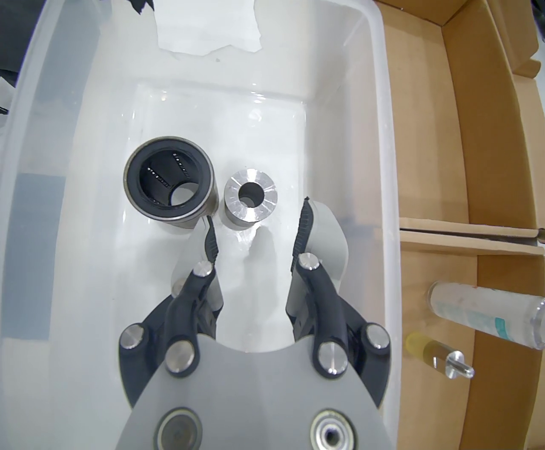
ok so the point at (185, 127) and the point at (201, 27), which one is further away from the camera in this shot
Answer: point at (185, 127)
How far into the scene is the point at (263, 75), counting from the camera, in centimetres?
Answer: 18.7
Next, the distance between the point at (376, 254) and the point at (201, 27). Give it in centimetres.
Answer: 19.7
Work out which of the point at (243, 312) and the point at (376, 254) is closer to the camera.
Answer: point at (376, 254)
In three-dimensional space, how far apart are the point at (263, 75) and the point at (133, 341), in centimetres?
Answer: 21.6
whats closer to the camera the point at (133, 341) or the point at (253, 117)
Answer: point at (133, 341)
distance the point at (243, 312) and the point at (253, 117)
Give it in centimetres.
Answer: 19.0
